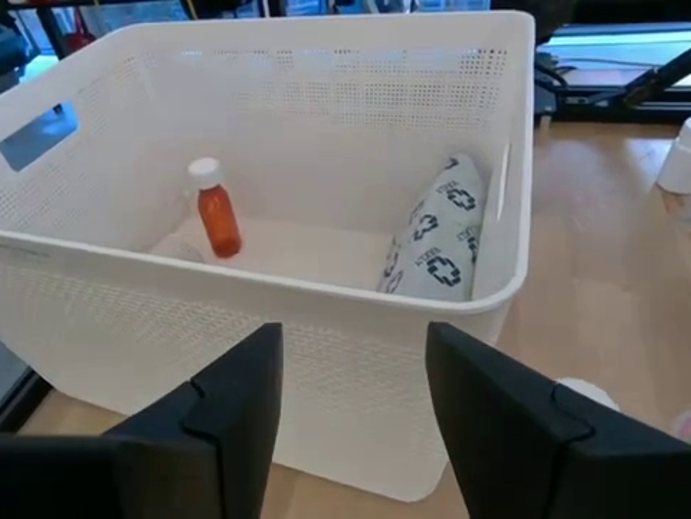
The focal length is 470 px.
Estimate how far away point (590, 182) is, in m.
0.540
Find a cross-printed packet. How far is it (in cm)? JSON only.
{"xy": [441, 231], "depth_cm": 32.8}
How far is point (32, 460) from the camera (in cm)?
3.5
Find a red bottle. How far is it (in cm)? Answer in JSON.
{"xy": [215, 214], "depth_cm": 45.8}
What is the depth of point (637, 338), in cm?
38.3
